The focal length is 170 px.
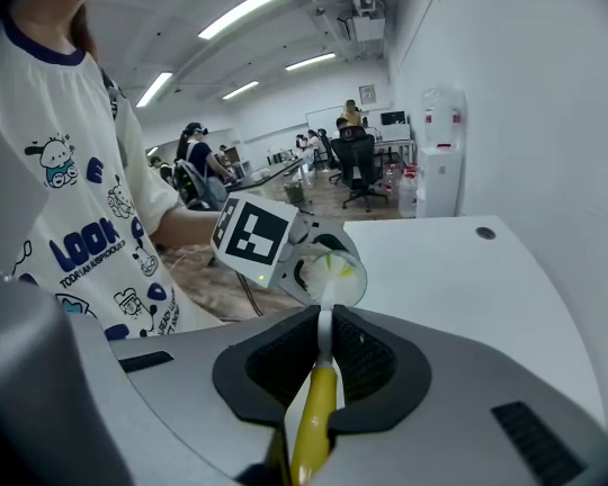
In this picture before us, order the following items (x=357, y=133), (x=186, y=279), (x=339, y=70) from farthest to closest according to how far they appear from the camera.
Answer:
(x=339, y=70)
(x=186, y=279)
(x=357, y=133)

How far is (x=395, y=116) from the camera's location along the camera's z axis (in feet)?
7.112

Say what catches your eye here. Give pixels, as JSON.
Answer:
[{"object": "water dispenser", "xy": [443, 153]}]

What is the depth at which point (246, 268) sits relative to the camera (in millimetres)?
167

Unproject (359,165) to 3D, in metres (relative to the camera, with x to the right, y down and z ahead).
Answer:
(0.655, -0.917, 1.818)

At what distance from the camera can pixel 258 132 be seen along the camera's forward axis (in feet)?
16.365

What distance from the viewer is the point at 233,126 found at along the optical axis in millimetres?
5073

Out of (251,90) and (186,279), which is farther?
(251,90)

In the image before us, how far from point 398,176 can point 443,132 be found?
1190 mm

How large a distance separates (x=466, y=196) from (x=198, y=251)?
3421 millimetres

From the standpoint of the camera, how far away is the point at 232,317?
146.6 centimetres

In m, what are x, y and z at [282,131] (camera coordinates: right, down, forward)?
(-0.788, -3.569, 4.788)

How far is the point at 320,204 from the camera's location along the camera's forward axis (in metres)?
2.759

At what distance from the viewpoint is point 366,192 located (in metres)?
2.301

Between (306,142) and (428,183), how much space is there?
4508mm

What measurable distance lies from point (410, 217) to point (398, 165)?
0.824 meters

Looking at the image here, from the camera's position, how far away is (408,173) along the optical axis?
1579 mm

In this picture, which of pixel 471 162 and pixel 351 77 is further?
pixel 351 77
